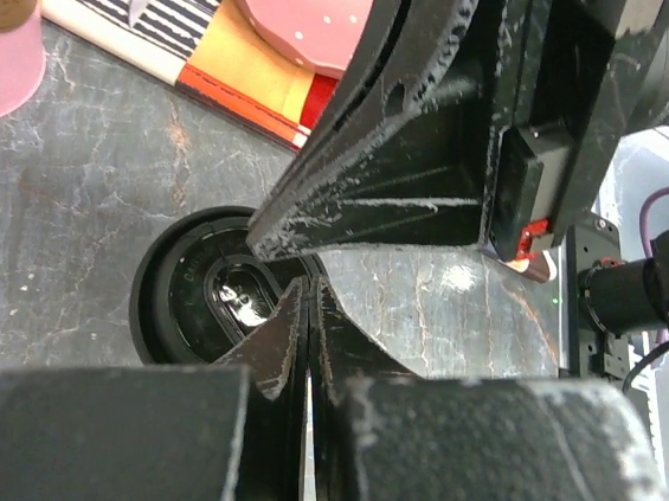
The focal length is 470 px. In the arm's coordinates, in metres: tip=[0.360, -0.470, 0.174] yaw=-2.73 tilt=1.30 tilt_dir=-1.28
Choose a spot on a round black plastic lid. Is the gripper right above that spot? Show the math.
Round black plastic lid: pixel (204, 291)
Spot straight below the gripper: (210, 351)
Error right in the image ≈ -0.025 m
Error up in the image ≈ 0.007 m
Image right, in the arm's axes = (cos(yaw), sin(yaw)) = (cos(-2.73), sin(-2.73)) = (-0.916, -0.400)
Image up, in the arm's axes = (-sin(yaw), cos(yaw)) = (0.400, -0.916)
Move = error right × image right + error up × image up = -0.025 × (-0.916, -0.400) + 0.007 × (0.400, -0.916) = (0.026, 0.004) m
New position = tip + move = (0.360, -0.470) + (0.026, 0.004) = (0.386, -0.466) m
Distance to move = √(0.026² + 0.004²) = 0.026 m
Lined up (within 0.02 m)? 0.026 ≥ 0.02, so no
